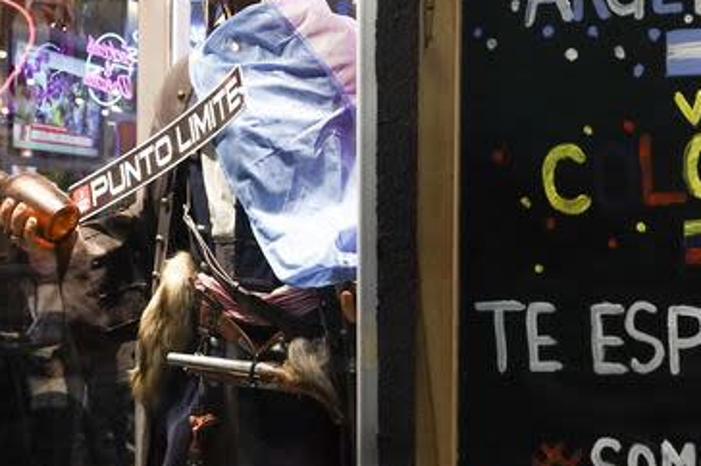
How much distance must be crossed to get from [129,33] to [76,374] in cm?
74

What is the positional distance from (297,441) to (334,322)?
216 millimetres

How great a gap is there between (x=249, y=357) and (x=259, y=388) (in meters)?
0.05

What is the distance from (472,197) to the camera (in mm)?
1440

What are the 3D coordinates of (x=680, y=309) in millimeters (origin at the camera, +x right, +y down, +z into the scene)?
(474, 110, 1321)

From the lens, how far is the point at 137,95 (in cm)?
187

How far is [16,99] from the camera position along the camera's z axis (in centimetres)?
209

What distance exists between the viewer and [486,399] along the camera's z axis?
4.76ft

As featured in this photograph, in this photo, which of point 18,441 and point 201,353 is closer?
point 201,353

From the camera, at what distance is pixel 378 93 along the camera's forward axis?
4.96ft

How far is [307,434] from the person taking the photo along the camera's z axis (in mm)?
1644

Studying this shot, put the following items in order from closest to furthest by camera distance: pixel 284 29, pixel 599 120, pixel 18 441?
pixel 599 120
pixel 284 29
pixel 18 441

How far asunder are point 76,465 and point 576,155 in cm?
140

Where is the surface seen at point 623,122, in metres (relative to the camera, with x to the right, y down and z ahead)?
(0.40, -0.16, 1.34)

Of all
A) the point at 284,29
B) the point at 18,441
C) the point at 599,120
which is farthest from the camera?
the point at 18,441

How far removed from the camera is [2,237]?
2120 millimetres

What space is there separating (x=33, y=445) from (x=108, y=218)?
2.32 feet

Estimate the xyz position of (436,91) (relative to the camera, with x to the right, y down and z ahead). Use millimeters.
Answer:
(134, -220, 1443)

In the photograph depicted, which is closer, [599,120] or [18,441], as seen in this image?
[599,120]

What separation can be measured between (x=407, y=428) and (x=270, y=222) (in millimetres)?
415

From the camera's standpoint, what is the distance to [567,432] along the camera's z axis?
1401mm

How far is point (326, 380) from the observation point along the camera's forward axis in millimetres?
1620

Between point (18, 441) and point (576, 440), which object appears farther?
point (18, 441)
